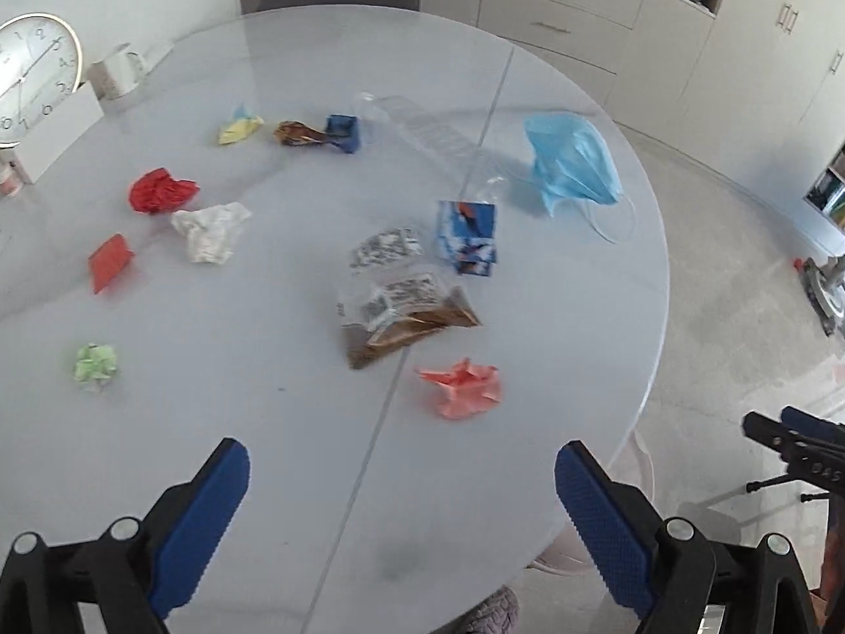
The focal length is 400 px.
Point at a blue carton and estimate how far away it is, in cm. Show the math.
Pixel: (469, 237)
Endpoints: (466, 202), (466, 274)
Apparent size = 274 − 202 = 72 px
Real size ≈ 6.2 cm
Distance from the camera = focal length × real size ÷ apparent size = 400 × 6.2 ÷ 72 = 34.4 cm
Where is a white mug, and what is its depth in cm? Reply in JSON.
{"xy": [116, 69], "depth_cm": 48.1}
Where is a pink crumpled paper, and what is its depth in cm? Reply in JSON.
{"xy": [464, 388], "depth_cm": 27.5}
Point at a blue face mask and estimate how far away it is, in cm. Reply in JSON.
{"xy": [572, 165], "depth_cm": 33.2}
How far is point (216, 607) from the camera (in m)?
0.210
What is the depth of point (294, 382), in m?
0.290
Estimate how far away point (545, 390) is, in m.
0.295
